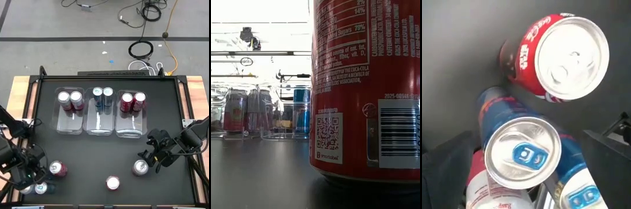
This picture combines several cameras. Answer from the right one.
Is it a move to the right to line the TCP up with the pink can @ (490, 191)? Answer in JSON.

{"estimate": false}

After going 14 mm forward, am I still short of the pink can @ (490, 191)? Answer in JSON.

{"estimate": true}

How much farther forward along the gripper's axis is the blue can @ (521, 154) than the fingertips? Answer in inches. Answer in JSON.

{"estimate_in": 0.4}

